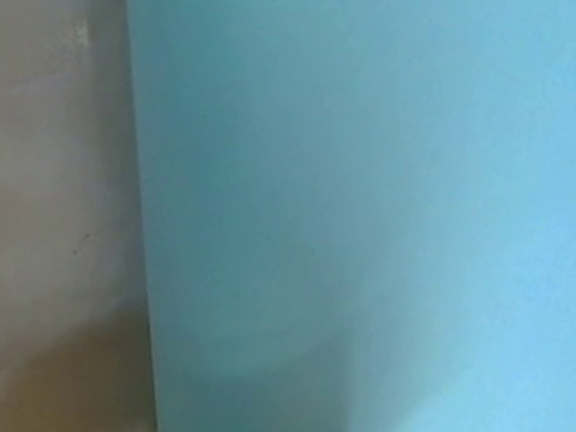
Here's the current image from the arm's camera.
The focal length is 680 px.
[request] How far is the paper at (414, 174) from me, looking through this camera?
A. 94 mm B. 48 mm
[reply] A.
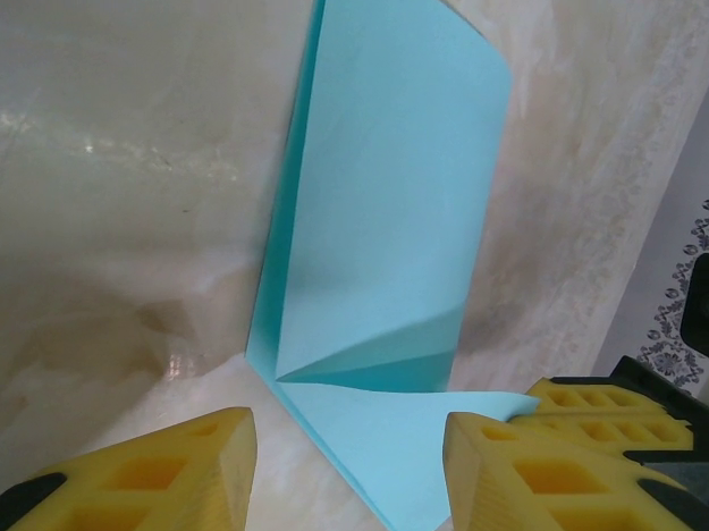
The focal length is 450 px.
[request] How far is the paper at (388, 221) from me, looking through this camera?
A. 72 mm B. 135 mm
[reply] B.
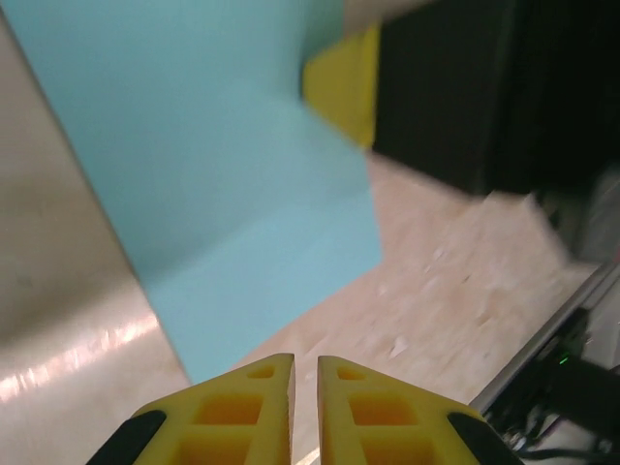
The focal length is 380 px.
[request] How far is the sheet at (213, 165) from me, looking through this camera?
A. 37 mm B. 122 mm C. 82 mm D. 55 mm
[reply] B.
